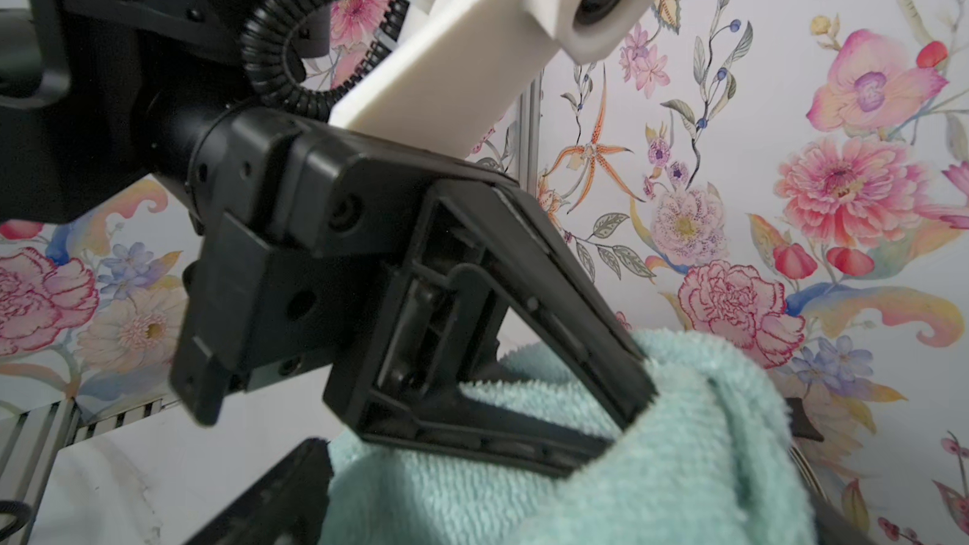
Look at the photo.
1. How far do I shift left or right to line up with the pale mint-green cloth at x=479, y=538?
left: 0.4 inches
2. Should the arm shift up or down, in the image from its camera, to be aimed at the pale mint-green cloth?
a) down
b) up
a
